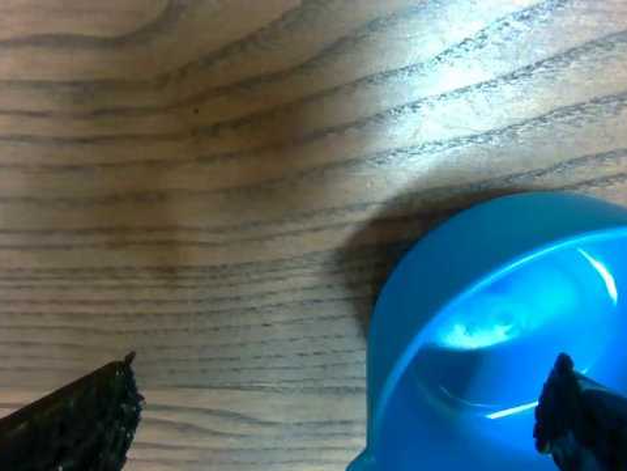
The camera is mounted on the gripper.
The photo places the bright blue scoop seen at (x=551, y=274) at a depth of 4.5 inches.
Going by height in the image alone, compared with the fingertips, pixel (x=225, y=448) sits lower.
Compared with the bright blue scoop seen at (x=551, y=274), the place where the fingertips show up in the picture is lower.
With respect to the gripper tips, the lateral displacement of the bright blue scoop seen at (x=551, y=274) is 2.2 inches to the right.
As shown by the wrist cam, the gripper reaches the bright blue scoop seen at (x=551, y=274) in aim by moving up.
